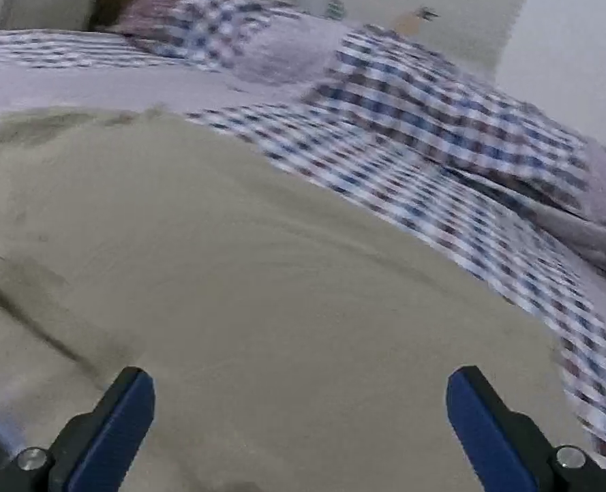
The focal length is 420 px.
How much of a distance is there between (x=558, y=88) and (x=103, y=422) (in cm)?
151.6

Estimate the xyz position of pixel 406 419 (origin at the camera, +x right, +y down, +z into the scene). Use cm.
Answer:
(5.5, 9.2, 20.6)

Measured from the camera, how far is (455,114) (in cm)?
87.1

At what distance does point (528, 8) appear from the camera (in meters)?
1.10

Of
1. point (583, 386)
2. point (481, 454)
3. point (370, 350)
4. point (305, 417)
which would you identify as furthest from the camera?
point (583, 386)

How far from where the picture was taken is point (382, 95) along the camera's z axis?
0.90 metres

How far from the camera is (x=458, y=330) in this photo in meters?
0.30

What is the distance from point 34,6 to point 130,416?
144.0 cm

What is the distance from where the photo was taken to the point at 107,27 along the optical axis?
1.31 metres

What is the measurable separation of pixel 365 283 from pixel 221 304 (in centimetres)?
11.9

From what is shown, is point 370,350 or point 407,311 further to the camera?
point 407,311

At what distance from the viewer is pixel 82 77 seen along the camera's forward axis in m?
0.57

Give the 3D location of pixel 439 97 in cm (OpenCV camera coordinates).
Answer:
(30.9, -34.0, 88.0)

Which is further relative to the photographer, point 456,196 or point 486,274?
point 456,196

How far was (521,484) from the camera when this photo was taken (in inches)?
2.54

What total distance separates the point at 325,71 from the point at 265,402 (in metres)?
0.86

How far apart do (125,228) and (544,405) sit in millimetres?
318

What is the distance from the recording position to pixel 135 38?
3.054 feet

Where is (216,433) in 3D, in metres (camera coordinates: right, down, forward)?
(-0.037, 0.080, 0.165)

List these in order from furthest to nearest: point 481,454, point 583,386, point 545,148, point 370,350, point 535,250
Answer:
point 545,148 → point 535,250 → point 583,386 → point 370,350 → point 481,454

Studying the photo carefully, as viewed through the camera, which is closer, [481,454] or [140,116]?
[481,454]

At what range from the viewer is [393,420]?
0.20 meters

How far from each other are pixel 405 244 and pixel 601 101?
1261 mm
